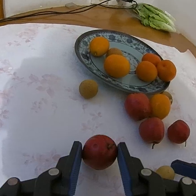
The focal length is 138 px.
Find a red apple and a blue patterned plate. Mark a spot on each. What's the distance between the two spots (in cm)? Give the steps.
Red apple: pixel (99, 152), depth: about 10.9 cm
Blue patterned plate: pixel (86, 55), depth: about 20.8 cm
Offset across the image: about 12.3 cm
Depth offset = 20.8 - 10.9 = 9.9 cm
Straight-line distance = sqrt(offset across the image^2 + depth offset^2) = sqrt(12.3^2 + 9.9^2) = 15.8 cm
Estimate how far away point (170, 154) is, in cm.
15.8
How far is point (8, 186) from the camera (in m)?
0.059
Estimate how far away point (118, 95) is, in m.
0.188
